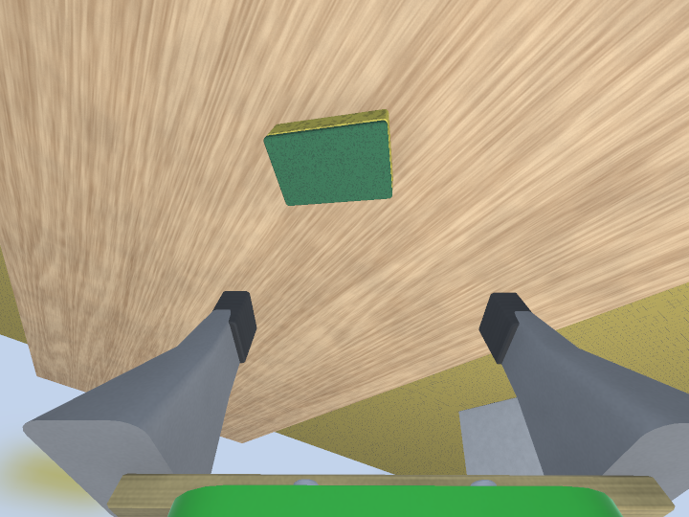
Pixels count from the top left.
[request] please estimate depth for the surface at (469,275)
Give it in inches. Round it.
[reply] 13
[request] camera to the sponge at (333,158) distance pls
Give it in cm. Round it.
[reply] 22
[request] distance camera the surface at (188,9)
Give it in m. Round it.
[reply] 0.19
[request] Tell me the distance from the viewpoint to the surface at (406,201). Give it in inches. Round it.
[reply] 11
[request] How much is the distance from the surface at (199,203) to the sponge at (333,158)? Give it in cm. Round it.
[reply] 17
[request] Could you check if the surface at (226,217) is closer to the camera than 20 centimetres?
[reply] No
